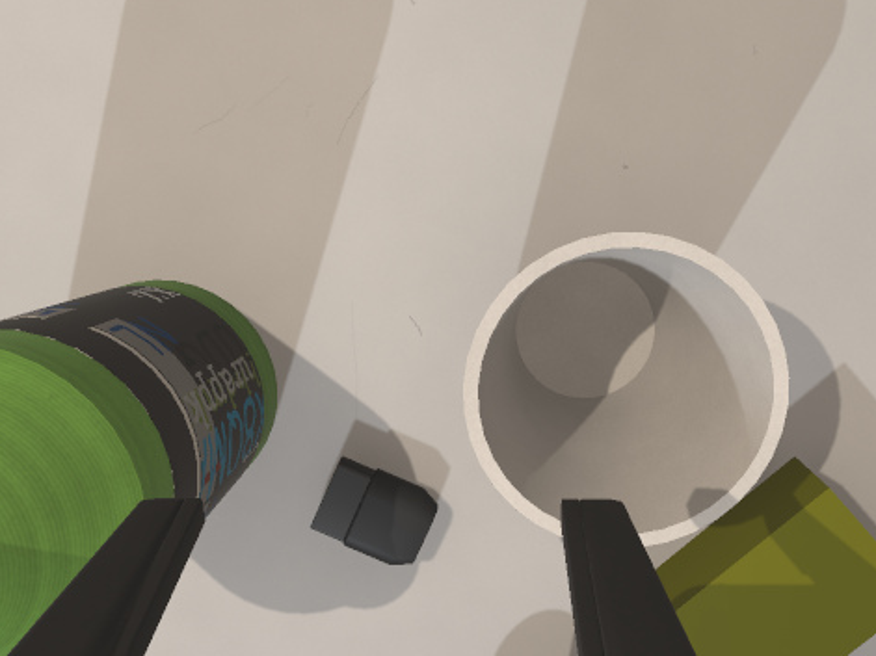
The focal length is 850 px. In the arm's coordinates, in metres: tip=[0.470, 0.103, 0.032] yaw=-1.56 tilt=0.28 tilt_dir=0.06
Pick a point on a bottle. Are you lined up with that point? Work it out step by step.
Bottle: at (54, 450)
Where the gripper would land: (439, 336)
Gap right in the picture ≈ -0.059 m
Gap up in the picture ≈ -0.001 m
Picture right, in the arm's axes = (cos(yaw), sin(yaw)) = (cos(-1.56), sin(-1.56)) = (0.011, -1.000)
Picture up, in the arm's axes = (-sin(yaw), cos(yaw)) = (1.000, 0.011)
Move = gap right × picture right + gap up × picture up = -0.059 × (0.011, -1.000) + (-0.001) × (1.000, 0.011) = (-0.002, 0.059) m
Target = tip + move = (0.470, 0.103) + (-0.002, 0.059) = (0.468, 0.162) m
Length of the move = √((-0.002)² + 0.059²) = 0.059 m
Lined up (within 0.02 m)? 0.059 ≥ 0.02, so no
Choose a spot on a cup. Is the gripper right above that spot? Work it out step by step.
Cup: at (627, 383)
Where the gripper would land: (439, 336)
Gap right in the picture ≈ 0.055 m
Gap up in the picture ≈ -0.013 m
Picture right, in the arm's axes = (cos(yaw), sin(yaw)) = (cos(-1.56), sin(-1.56)) = (0.011, -1.000)
Picture up, in the arm's axes = (-sin(yaw), cos(yaw)) = (1.000, 0.011)
Move = gap right × picture right + gap up × picture up = 0.055 × (0.011, -1.000) + (-0.013) × (1.000, 0.011) = (-0.012, -0.055) m
Target = tip + move = (0.470, 0.103) + (-0.012, -0.055) = (0.458, 0.048) m
Length of the move = √((-0.012)² + (-0.055)²) = 0.056 m
Lined up (within 0.02 m)? 0.056 ≥ 0.02, so no
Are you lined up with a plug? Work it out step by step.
Plug: at (376, 513)
Where the gripper would land: (439, 336)
Gap right in the picture ≈ -0.018 m
Gap up in the picture ≈ -0.050 m
Picture right, in the arm's axes = (cos(yaw), sin(yaw)) = (cos(-1.56), sin(-1.56)) = (0.011, -1.000)
Picture up, in the arm's axes = (-sin(yaw), cos(yaw)) = (1.000, 0.011)
Move = gap right × picture right + gap up × picture up = -0.018 × (0.011, -1.000) + (-0.050) × (1.000, 0.011) = (-0.050, 0.017) m
Target = tip + move = (0.470, 0.103) + (-0.050, 0.017) = (0.420, 0.120) m
Length of the move = √((-0.050)² + 0.017²) = 0.053 m
Lined up (within 0.02 m)? 0.053 ≥ 0.02, so no
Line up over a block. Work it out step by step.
Block: at (785, 575)
Where the gripper would land: (439, 336)
Gap right in the picture ≈ 0.095 m
Gap up in the picture ≈ -0.061 m
Picture right, in the arm's axes = (cos(yaw), sin(yaw)) = (cos(-1.56), sin(-1.56)) = (0.011, -1.000)
Picture up, in the arm's axes = (-sin(yaw), cos(yaw)) = (1.000, 0.011)
Move = gap right × picture right + gap up × picture up = 0.095 × (0.011, -1.000) + (-0.061) × (1.000, 0.011) = (-0.060, -0.096) m
Target = tip + move = (0.470, 0.103) + (-0.060, -0.096) = (0.410, 0.007) m
Length of the move = √((-0.060)² + (-0.096)²) = 0.113 m
Already lined up (within 0.02 m)? 0.113 ≥ 0.02, so no
